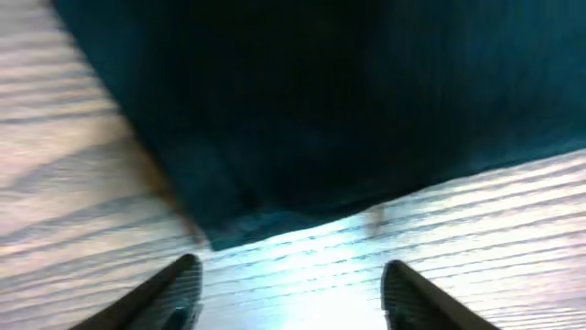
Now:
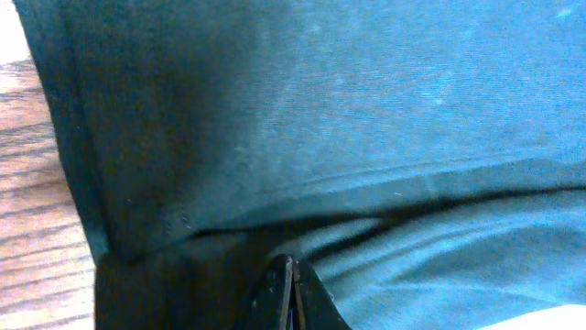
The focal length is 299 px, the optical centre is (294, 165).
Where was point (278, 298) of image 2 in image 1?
on the gripper
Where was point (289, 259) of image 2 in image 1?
on the gripper
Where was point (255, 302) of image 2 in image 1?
on the gripper
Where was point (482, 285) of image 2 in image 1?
out of view
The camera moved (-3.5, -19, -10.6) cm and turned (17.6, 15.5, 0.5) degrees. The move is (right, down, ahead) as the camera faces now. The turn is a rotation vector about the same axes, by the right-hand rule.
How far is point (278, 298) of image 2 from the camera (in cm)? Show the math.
In image 1: it moves with the camera, so can't triangulate
Depth ≈ 6.6 cm
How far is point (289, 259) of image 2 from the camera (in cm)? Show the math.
In image 1: it moves with the camera, so can't triangulate
Depth ≈ 8.9 cm
